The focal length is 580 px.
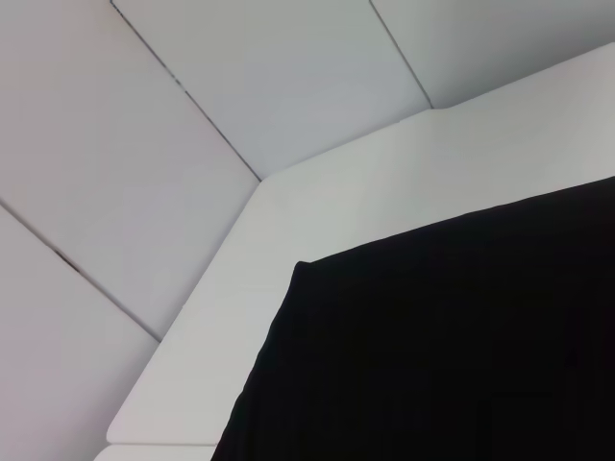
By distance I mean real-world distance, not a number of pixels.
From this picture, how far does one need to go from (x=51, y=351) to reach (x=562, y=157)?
2.294 feet

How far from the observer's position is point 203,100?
1.04m

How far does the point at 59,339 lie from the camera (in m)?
0.82

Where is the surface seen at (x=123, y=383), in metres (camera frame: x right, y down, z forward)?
(-0.285, 0.227, 0.880)

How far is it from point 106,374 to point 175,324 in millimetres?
125

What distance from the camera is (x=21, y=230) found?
810 mm

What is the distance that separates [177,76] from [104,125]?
169 millimetres

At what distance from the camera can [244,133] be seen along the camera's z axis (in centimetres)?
107.5

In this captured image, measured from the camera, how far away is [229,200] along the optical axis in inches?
42.78

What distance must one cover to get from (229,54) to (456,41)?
0.36 meters

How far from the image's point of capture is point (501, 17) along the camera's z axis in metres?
0.77

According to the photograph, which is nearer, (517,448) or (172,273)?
(517,448)

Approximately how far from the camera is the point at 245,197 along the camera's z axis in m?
1.12

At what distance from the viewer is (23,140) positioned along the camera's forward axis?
0.83m

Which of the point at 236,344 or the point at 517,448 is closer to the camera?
the point at 517,448

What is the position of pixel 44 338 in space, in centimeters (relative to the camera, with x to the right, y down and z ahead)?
(-36.9, 14.6, 80.7)

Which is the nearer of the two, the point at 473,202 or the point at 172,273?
the point at 473,202

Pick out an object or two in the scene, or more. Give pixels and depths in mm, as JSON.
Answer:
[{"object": "shirt", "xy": [432, 346], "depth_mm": 534}, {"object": "table", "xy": [317, 211], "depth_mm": 901}]
